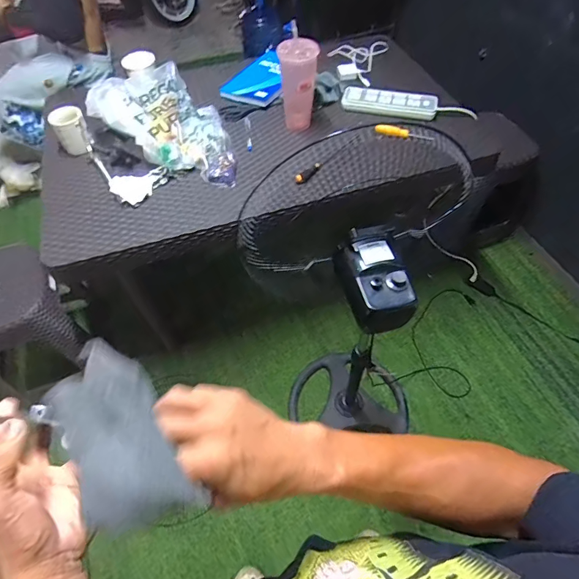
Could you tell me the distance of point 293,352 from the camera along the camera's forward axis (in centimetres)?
150.4

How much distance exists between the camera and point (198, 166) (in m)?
1.001

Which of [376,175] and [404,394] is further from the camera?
[404,394]

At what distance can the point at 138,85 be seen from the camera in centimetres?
107.9

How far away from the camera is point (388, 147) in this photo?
3.768ft

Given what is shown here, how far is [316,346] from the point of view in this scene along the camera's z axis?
1.505 m

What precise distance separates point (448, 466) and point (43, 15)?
2.017m

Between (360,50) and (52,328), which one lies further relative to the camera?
(360,50)

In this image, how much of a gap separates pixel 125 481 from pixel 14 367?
1406 mm

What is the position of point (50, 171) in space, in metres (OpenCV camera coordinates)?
(-0.615, -0.303, 1.020)

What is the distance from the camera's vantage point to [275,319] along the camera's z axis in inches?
60.46

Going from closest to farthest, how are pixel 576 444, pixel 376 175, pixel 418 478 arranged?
pixel 418 478 → pixel 376 175 → pixel 576 444

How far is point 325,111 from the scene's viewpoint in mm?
1158

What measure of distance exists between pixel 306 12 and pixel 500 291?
1539 mm

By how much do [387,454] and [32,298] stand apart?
1.188 m

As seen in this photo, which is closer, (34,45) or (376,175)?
(376,175)

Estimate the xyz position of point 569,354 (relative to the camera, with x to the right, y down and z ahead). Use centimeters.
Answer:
(100.9, 23.5, 143.0)

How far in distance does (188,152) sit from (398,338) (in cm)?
98.6

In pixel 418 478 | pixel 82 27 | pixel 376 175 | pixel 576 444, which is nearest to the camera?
pixel 418 478

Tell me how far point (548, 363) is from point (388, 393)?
1.954ft

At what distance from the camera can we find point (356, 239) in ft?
2.258

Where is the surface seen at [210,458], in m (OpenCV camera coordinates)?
(-0.055, 0.117, 0.275)

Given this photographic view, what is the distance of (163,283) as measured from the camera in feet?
4.804
